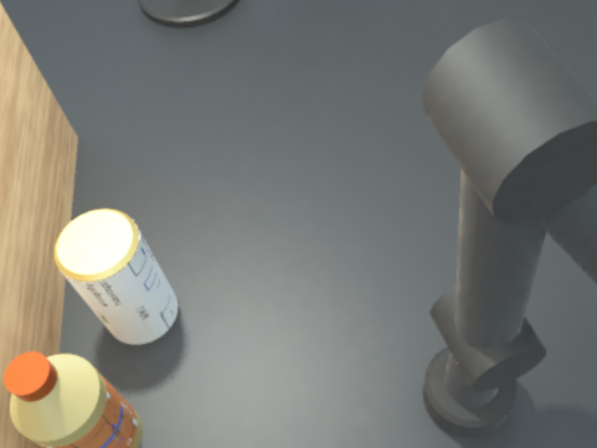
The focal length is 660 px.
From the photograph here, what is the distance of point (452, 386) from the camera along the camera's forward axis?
1.577 feet

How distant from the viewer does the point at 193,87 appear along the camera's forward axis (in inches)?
30.31

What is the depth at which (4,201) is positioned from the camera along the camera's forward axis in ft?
1.77

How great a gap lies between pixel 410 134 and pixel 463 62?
0.45m

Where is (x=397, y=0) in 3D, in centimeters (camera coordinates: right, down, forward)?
(12.0, -26.8, 81.8)

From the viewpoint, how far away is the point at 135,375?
57.2cm

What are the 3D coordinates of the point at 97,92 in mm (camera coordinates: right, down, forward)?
(-232, -151, 782)

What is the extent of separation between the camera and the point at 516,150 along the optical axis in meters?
0.23

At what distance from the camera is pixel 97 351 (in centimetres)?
59.0

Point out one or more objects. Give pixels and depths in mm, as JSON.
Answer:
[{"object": "can", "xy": [117, 276], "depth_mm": 497}, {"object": "bottle", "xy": [72, 411], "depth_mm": 444}]

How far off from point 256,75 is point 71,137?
215mm

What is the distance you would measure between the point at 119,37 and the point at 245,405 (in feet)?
1.66

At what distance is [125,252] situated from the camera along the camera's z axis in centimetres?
49.8

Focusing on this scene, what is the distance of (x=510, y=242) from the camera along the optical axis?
29.5cm
